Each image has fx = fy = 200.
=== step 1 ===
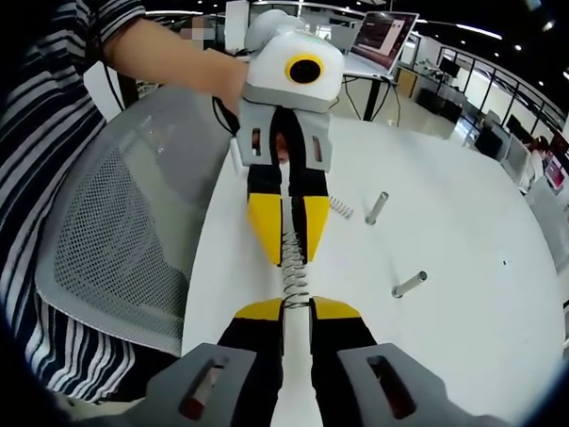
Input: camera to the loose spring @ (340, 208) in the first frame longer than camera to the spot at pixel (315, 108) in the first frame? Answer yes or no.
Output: Yes.
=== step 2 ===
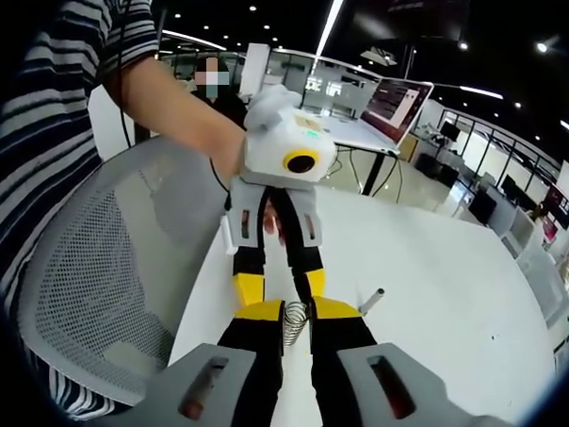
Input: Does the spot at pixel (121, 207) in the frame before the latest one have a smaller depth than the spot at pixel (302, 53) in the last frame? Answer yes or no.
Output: Yes.
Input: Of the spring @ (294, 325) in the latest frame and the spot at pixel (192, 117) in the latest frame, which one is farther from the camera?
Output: The spot at pixel (192, 117) in the latest frame.
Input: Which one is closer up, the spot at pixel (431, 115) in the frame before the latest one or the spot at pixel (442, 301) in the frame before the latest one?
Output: The spot at pixel (442, 301) in the frame before the latest one.
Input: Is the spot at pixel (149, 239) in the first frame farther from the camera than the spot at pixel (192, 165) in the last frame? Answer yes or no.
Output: No.
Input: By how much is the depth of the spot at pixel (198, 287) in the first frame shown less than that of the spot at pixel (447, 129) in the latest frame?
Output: 3.067 m.
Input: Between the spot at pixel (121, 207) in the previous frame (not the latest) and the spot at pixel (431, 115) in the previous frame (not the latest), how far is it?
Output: 4.999 m.
